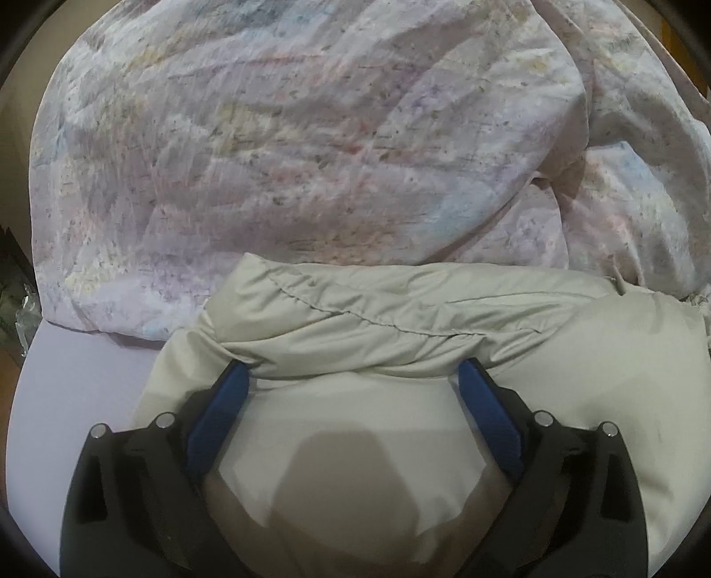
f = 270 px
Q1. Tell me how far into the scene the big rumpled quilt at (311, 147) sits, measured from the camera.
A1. 12 centimeters

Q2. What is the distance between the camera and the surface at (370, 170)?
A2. 12 centimeters

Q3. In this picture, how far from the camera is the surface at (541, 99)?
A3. 10 centimeters

